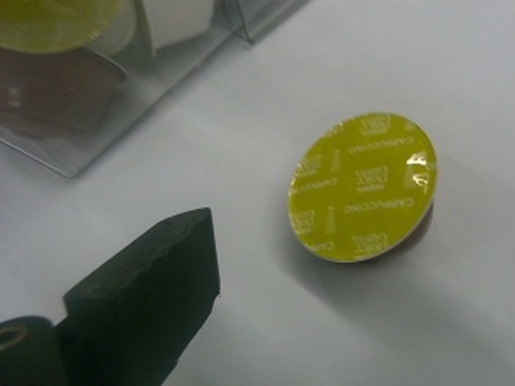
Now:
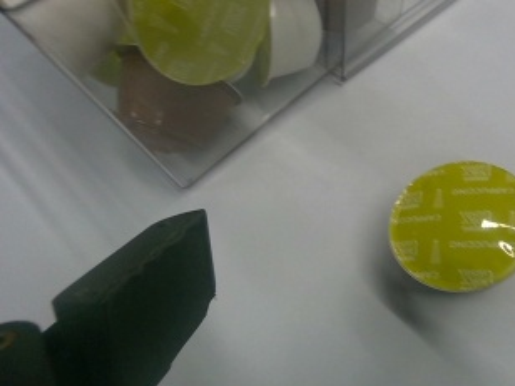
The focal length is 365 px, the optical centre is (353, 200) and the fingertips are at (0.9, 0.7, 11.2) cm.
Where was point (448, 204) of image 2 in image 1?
[345, 165]
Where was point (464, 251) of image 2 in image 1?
[358, 215]
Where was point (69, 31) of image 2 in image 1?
out of view
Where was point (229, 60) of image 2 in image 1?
[83, 21]
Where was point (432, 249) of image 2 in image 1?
[327, 217]
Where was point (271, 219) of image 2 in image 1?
[172, 203]
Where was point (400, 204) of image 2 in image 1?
[300, 172]
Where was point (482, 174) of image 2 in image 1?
[381, 126]
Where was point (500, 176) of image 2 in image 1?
[400, 125]
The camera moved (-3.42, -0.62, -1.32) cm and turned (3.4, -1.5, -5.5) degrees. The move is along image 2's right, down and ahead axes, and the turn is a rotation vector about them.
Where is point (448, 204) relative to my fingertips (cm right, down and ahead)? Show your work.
Same point in image 1: (345, 165)
Lens distortion: small
Without the rotation = (345, 165) rotated by (-3.4, 1.5, 5.5) degrees = (357, 187)
Disparity in x = 357 - 448 = -91 px
Pixels from centre = 357 - 353 = 4 px
Depth = (focal length × move right - pixels from centre × move ahead) / disparity = (365 × (-3.42) - 4 × (-1.32)) / (-91) = (-1248.3 - (-5.28)) / (-91) = -1243.02 / (-91) = 13.7 cm
Right of the camera = (x - centre x) × depth / focal length = (448 - 353) × 13.7 / 365 = 3.6 cm
Down from the camera = (y - centre y) × depth / focal length = (204 - 200) × 13.7 / 365 = 0.2 cm
Offset = (right, down, depth) - fingertips = (3.6, 0.2, 13.7) - (0.9, 0.7, 11.2) = (2.7, -0.5, 2.5) cm
Is that point where the fingertips would close? no
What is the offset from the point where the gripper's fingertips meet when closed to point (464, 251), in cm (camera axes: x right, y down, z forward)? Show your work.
Same point in image 1: (358, 215)
Lens distortion: small
Without the rotation = (358, 215) rotated by (-3.4, 1.5, 5.5) degrees = (365, 238)
Disparity in x = 365 - 464 = -99 px
Pixels from centre = 365 - 353 = 12 px
Depth = (focal length × move right - pixels from centre × move ahead) / disparity = (365 × (-3.42) - 12 × (-1.32)) / (-99) = (-1248.3 - (-15.84)) / (-99) = -1232.46 / (-99) = 12.4 cm
Right of the camera = (x - centre x) × depth / focal length = (464 - 353) × 12.4 / 365 = 3.8 cm
Down from the camera = (y - centre y) × depth / focal length = (251 - 200) × 12.4 / 365 = 1.7 cm
Offset = (right, down, depth) - fingertips = (3.8, 1.7, 12.4) - (0.9, 0.7, 11.2) = (2.9, 1.0, 1.2) cm
Is that point where the fingertips would close? maybe
